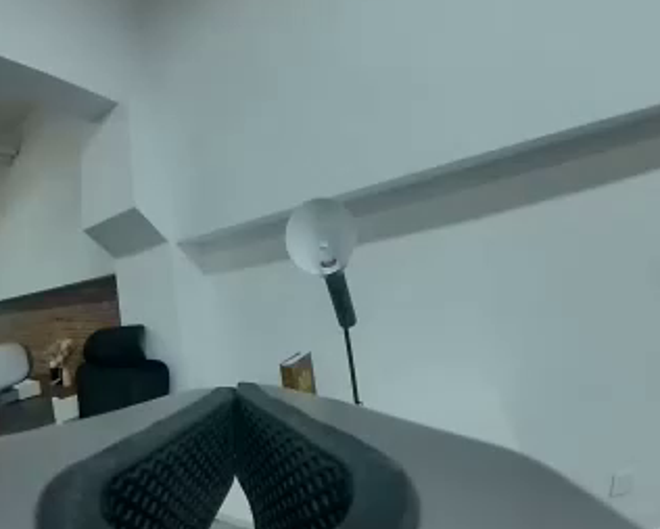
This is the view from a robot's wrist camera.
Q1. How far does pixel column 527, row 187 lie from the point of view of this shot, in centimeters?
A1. 95.1 cm

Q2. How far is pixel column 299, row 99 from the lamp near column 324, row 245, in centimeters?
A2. 63.0 cm

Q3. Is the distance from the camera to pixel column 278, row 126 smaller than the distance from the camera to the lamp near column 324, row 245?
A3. Nope

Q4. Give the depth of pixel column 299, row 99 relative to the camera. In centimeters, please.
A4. 100.2 cm

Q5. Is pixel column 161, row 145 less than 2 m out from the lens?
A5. Yep

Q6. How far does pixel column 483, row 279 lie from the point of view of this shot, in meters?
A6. 1.001 m

